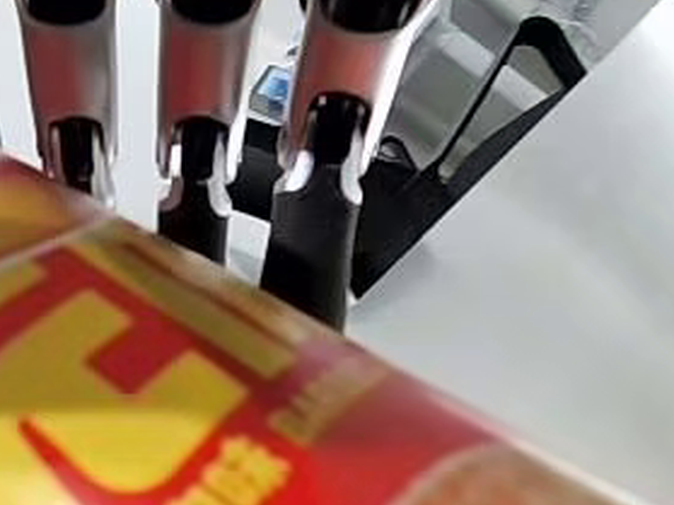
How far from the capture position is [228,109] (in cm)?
14.6

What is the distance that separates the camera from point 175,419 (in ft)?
0.248

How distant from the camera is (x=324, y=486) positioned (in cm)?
7.5

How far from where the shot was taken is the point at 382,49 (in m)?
0.123

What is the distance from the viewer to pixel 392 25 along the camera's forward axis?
11.9 centimetres

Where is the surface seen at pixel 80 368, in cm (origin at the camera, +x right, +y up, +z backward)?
(-2.7, -1.2, -7.7)

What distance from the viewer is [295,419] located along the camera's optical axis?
80mm

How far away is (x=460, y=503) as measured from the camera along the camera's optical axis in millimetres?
79

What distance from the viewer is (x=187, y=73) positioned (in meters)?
0.137

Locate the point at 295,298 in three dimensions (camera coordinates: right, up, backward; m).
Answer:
(-0.007, -0.008, -0.138)

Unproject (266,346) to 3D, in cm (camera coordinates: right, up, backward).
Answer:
(-0.8, -1.1, -8.8)

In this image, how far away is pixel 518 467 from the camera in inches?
3.39

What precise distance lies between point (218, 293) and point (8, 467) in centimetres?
3.5
